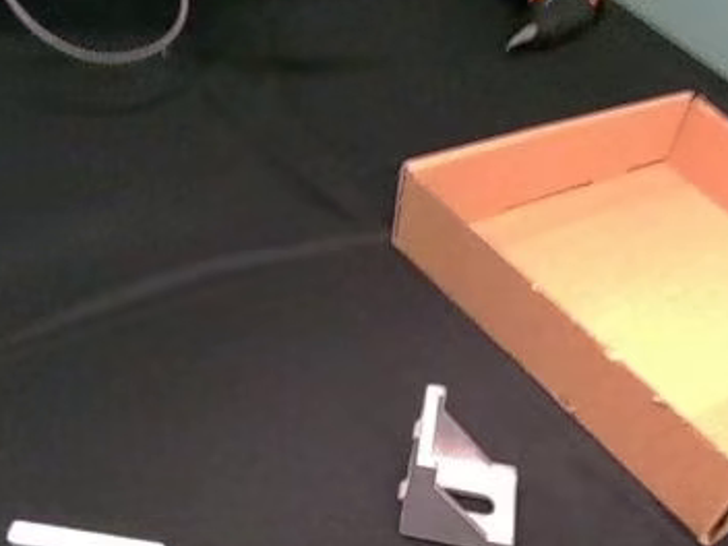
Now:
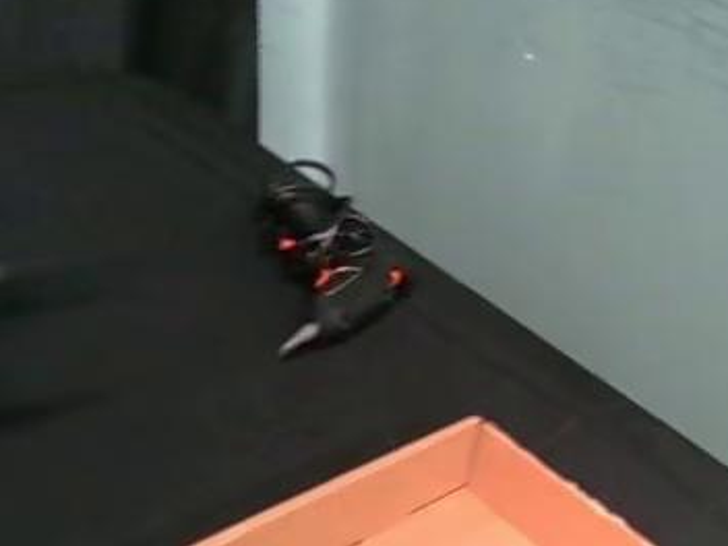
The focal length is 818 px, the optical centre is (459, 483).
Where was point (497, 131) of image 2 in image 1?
out of view
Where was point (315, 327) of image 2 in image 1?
[535, 28]
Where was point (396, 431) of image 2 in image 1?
hidden
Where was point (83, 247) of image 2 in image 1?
out of view
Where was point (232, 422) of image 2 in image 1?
[476, 95]
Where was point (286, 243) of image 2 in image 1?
out of view
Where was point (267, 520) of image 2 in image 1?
[547, 133]
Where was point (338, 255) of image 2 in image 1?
out of view
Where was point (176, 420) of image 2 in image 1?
[433, 87]
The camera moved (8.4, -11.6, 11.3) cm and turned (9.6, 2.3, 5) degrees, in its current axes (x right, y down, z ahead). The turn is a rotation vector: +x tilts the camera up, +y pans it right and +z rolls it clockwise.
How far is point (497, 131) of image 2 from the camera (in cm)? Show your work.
Match in image 1: out of view, so can't triangulate
Estimated depth ≈ 83.4 cm
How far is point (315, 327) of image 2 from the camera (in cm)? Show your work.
Match in image 1: (535, 28)
Lens distortion: small
Corrected for the turn = (535, 28) rotated by (-9.6, -2.3, -5) degrees = (466, 191)
Shift in x = 466 - 315 = 151 px
Pixels from centre = 466 - 459 = 7 px
Depth = (focal length · move right - pixels from centre · move ahead) / shift = (818 · 8.4 - 7 · 11.3) / 151 = (6871.2 - 79.1) / 151 = 6792.1 / 151 = 45.0 cm
